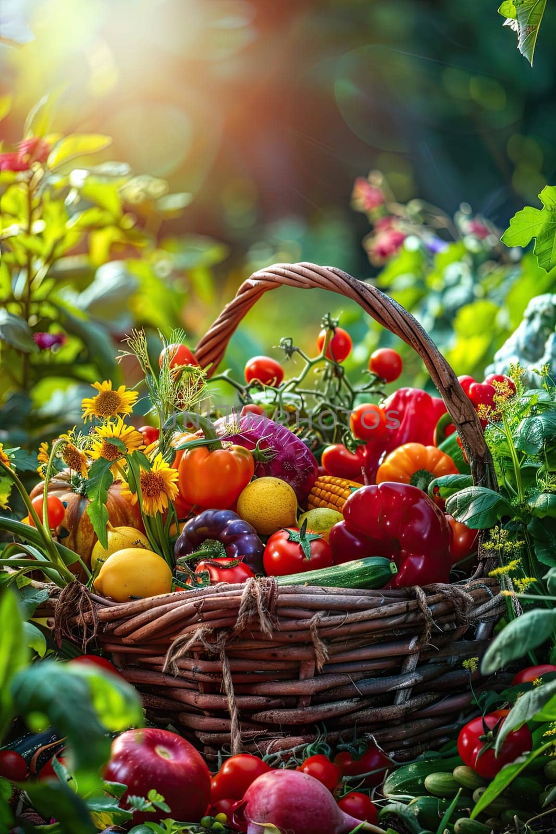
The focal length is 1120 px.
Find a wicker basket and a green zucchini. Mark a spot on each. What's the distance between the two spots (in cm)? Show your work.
Wicker basket: pixel (306, 630), depth ≈ 83.5 cm
Green zucchini: pixel (346, 575), depth ≈ 89.0 cm
Gap in the image plane ≈ 4.7 cm
Depth gap = 89.0 − 83.5 = 5.5 cm
Total distance = √(gap in the image plane² + depth gap²) = √(4.7² + 5.5²) = 7.2 cm
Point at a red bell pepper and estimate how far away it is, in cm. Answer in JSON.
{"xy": [395, 533], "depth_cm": 93.0}
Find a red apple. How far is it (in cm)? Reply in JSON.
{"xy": [160, 773], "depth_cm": 74.1}
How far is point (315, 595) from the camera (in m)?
0.844
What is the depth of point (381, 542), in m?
0.955
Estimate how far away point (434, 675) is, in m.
0.874
